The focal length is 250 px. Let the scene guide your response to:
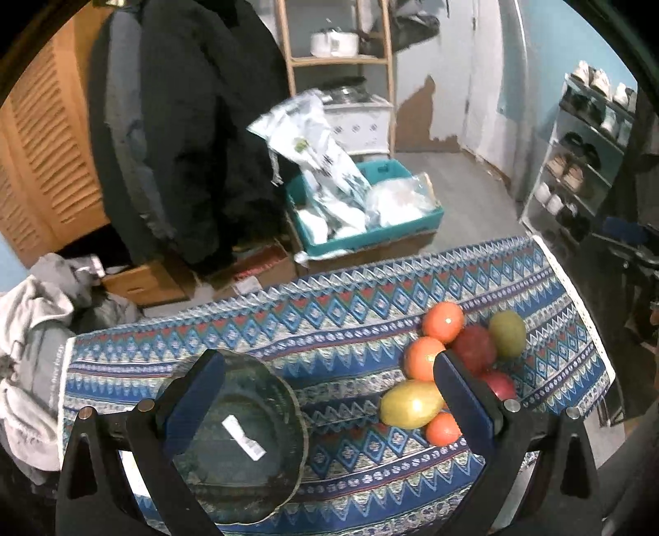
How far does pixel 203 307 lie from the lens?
40.3cm

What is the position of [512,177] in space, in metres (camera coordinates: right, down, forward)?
(1.141, -0.618, 1.162)

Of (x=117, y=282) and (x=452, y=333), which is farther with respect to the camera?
(x=117, y=282)

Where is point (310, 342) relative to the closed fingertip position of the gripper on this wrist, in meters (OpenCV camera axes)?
(-0.024, 0.057, 0.220)

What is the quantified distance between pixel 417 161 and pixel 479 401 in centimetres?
170.5

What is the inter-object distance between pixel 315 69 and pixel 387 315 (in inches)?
35.29

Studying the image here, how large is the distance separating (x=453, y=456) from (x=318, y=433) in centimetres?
18.3

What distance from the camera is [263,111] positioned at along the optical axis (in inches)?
17.99

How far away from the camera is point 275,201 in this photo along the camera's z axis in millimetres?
591

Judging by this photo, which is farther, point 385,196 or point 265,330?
point 385,196

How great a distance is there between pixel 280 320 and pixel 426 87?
168.1 centimetres

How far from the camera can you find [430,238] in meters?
0.617

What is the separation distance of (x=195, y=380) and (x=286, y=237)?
2.586 ft

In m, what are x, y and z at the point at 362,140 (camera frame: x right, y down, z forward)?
(0.103, -0.412, 0.674)

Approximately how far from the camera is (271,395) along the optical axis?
0.280 meters

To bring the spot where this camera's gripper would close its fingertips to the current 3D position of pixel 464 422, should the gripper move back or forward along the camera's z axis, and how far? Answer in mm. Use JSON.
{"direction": "back", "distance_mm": 58}

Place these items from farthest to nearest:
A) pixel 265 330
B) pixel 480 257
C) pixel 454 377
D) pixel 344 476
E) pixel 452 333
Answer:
pixel 480 257, pixel 265 330, pixel 452 333, pixel 344 476, pixel 454 377

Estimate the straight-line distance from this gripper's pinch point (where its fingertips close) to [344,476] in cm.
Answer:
22.6

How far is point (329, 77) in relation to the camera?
0.736m

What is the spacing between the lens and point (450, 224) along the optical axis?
1.072m

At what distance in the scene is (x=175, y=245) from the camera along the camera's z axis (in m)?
0.583

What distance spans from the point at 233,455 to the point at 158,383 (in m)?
0.185

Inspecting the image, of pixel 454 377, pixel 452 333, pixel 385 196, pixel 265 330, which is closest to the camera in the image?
pixel 454 377

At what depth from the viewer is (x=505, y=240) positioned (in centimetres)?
45.1

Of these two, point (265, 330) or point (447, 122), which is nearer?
point (265, 330)

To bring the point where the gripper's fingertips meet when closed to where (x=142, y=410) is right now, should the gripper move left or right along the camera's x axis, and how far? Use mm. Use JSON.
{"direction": "left", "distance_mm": 62}

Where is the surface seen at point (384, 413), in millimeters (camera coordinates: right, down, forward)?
(67, 162, 266)
